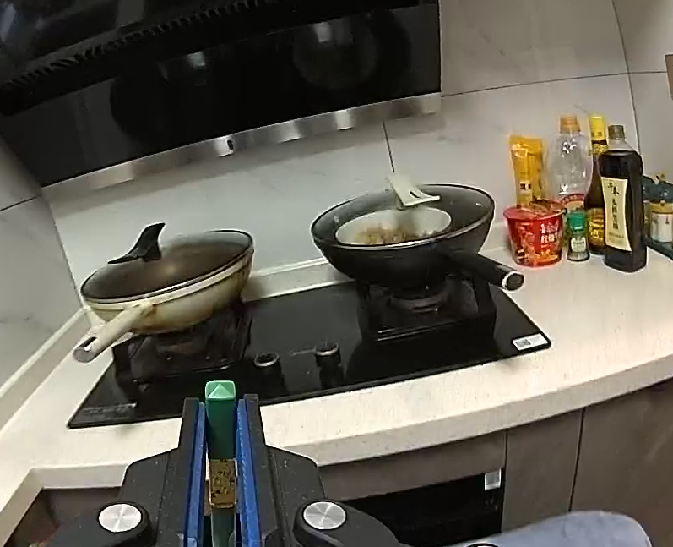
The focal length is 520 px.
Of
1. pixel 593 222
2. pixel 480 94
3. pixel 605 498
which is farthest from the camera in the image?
pixel 480 94

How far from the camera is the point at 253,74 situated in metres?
0.923

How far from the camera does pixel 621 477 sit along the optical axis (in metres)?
0.708

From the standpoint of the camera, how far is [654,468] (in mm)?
710

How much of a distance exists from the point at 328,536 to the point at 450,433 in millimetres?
607

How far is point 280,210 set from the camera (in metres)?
1.140

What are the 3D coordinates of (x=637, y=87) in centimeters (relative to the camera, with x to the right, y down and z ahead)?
(76.5, -44.3, 107.5)

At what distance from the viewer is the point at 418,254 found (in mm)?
778

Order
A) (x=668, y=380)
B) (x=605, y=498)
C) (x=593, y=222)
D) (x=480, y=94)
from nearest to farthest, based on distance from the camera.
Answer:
(x=668, y=380) < (x=605, y=498) < (x=593, y=222) < (x=480, y=94)

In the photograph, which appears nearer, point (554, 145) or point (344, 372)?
point (344, 372)

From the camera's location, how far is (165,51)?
0.844m

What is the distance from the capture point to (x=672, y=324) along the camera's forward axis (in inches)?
27.51

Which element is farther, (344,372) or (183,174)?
(183,174)

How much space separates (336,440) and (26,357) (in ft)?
2.174

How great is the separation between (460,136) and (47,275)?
3.195 ft

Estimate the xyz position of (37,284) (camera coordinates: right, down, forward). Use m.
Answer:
(-0.631, 0.021, 0.983)

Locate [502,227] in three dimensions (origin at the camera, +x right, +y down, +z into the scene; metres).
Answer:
(0.385, -0.104, 1.165)

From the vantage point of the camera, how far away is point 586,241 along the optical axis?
1005 mm

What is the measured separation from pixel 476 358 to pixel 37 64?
83.2cm

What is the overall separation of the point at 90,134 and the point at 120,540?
1.044 meters

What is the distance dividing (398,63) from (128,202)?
26.11 inches

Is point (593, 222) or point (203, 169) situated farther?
point (203, 169)

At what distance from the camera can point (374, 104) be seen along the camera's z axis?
1.017 metres
